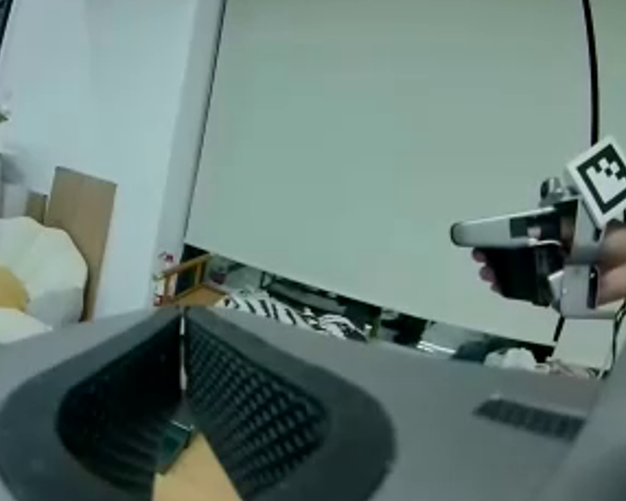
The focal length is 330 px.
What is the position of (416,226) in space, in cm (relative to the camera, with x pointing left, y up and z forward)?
(-42.5, 8.7, 144.0)

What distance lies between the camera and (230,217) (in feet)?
5.358

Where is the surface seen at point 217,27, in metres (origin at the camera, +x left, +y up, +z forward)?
(0.440, 1.185, 1.456)

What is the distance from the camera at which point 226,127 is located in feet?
5.112

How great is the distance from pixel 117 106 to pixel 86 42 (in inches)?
24.57

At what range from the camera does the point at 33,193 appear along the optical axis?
1.755m

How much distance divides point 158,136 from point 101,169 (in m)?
0.471

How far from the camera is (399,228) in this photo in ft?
4.783

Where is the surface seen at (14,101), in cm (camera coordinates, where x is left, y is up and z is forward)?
(238.3, 111.8, 175.1)

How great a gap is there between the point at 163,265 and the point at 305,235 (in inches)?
29.25

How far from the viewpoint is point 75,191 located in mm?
1628

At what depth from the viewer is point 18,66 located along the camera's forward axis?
1.698 metres

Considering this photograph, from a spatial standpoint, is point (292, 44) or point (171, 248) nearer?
point (292, 44)

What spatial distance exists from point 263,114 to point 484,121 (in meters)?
0.964

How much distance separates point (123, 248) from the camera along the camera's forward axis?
1590 millimetres

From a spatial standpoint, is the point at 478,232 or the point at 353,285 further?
the point at 353,285

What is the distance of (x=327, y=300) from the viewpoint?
2.105 metres

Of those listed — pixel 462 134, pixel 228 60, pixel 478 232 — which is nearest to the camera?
pixel 478 232

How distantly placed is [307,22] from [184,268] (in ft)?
4.160

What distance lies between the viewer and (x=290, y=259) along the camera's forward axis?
1591 mm

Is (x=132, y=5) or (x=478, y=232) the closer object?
(x=478, y=232)

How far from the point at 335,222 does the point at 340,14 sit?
3.142 feet

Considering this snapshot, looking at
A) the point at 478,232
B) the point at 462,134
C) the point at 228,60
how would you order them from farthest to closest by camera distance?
the point at 228,60 → the point at 462,134 → the point at 478,232
